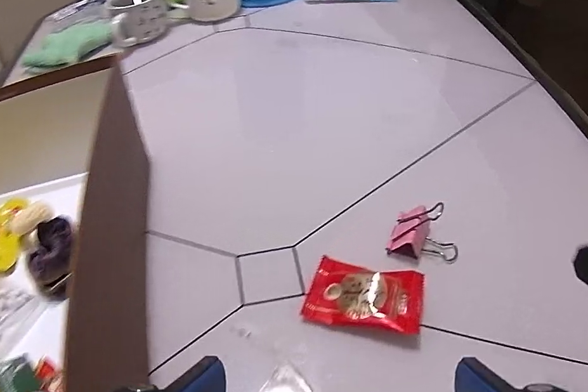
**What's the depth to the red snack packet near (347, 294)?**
Approximately 0.319 m.

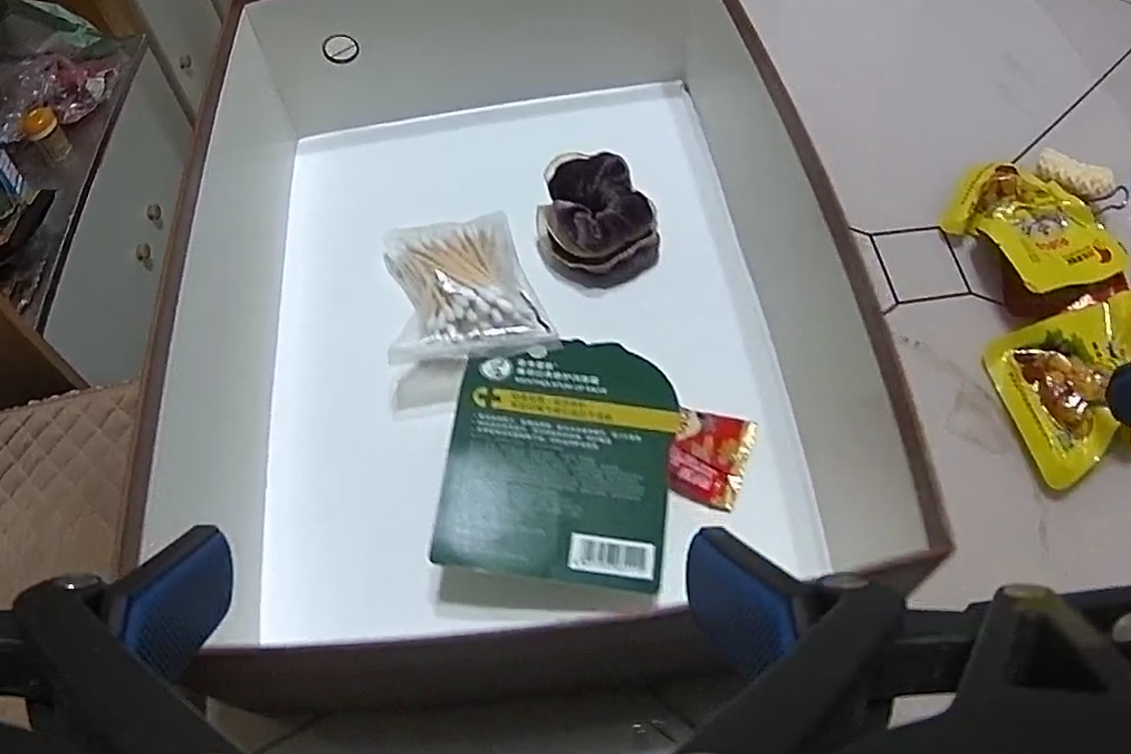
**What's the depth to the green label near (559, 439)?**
Approximately 0.329 m.

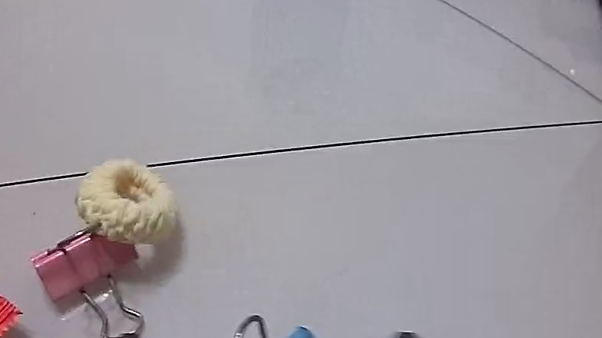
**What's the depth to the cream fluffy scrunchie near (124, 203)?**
Approximately 0.217 m.

